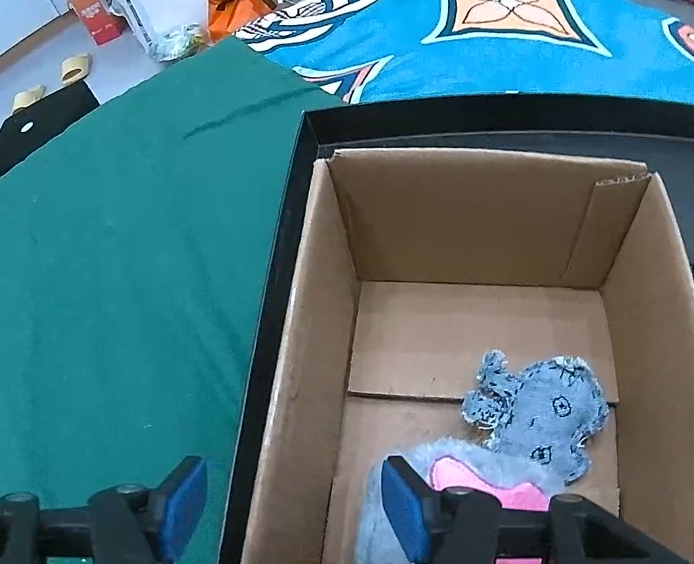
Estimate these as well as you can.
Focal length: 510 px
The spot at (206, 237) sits 36.5 centimetres from the camera.
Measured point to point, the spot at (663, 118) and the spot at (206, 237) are 36.2 centimetres apart.
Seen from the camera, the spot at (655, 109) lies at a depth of 31.1 centimetres.
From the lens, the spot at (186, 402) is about 29.0 centimetres away.
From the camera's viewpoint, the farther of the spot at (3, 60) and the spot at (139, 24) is the spot at (3, 60).
